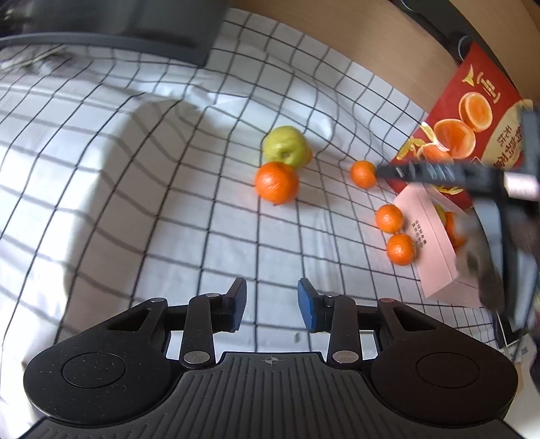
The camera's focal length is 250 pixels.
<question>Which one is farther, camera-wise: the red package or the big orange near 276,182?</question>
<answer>red package</answer>
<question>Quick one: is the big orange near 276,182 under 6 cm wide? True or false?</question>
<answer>True</answer>
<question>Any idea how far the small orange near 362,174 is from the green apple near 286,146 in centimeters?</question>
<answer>15.5</answer>
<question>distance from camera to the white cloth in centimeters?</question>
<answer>22.0</answer>
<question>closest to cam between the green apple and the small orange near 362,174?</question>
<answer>green apple</answer>
